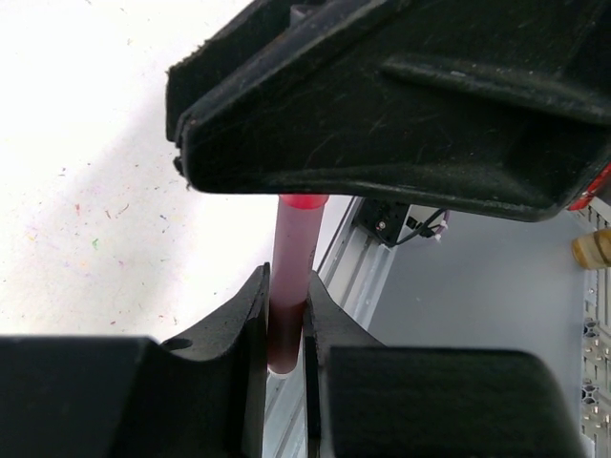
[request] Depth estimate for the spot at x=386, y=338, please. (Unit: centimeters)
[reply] 47.3
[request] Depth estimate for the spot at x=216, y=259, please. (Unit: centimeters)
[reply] 40.6
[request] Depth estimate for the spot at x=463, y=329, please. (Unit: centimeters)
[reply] 53.7
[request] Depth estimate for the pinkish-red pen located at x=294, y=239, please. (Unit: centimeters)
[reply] 10.1
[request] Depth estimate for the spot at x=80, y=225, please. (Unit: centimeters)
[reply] 35.5
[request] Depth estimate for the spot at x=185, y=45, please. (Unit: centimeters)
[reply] 47.8
